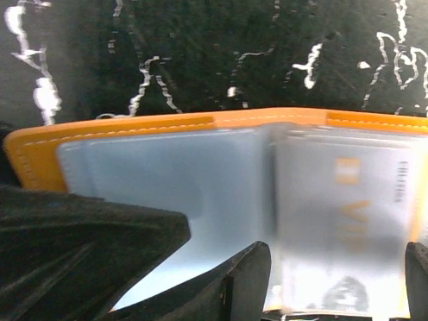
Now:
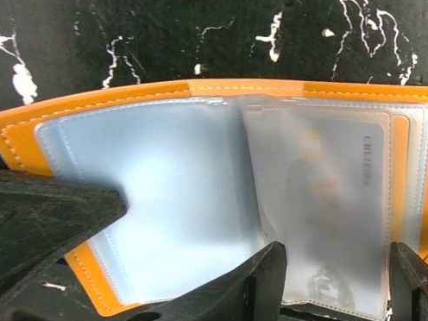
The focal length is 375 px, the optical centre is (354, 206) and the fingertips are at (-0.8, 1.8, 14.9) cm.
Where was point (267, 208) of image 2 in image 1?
[289, 227]
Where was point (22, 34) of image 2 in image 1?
[52, 49]
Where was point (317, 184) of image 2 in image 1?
[347, 205]
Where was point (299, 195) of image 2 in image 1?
[327, 215]
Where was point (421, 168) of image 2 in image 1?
out of view
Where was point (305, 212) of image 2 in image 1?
[332, 231]
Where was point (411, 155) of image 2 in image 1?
out of view
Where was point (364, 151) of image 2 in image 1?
[399, 174]
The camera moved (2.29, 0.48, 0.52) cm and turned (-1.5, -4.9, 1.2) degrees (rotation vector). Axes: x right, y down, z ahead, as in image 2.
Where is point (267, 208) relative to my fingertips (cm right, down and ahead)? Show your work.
Same point in image 1: (289, 227)
Lens distortion: small
Without the rotation = (289, 227) rotated by (1.5, 4.9, -1.2) degrees = (322, 218)
Shift in x = 322 - 267 = 55 px
Pixels from centre = 322 - 354 = -32 px
Depth = (focal length * move right - pixels from centre * move ahead) / shift = (375 * 2.29 - (-32) * 0.52) / 55 = (858.75 - (-16.64)) / 55 = 875.39 / 55 = 15.9 cm
Right of the camera = (x - centre x) * depth / focal length = (267 - 354) * 15.9 / 375 = -3.7 cm
Down from the camera = (y - centre y) * depth / focal length = (208 - 206) * 15.9 / 375 = 0.1 cm
From the fingertips = (right, down, depth) - fingertips = (-3.7, 0.1, 15.9) - (-0.8, 1.8, 14.9) = (-2.9, -1.7, 1.0) cm
Between the fingers? no
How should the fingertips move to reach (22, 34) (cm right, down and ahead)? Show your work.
Same point in image 1: (52, 49)
Lens distortion: small
Without the rotation = (52, 49) rotated by (1.5, 4.9, -1.2) degrees = (96, 53)
Shift in x = 96 - 22 = 74 px
Pixels from centre = 96 - 354 = -258 px
Depth = (focal length * move right - pixels from centre * move ahead) / shift = (375 * 2.29 - (-258) * 0.52) / 74 = (858.75 - (-134.16)) / 74 = 992.91 / 74 = 13.4 cm
Right of the camera = (x - centre x) * depth / focal length = (22 - 354) * 13.4 / 375 = -11.9 cm
Down from the camera = (y - centre y) * depth / focal length = (34 - 206) * 13.4 / 375 = -6.1 cm
From the fingertips = (right, down, depth) - fingertips = (-11.9, -6.1, 13.4) - (-0.8, 1.8, 14.9) = (-11.1, -7.9, -1.5) cm
Between the fingers? no
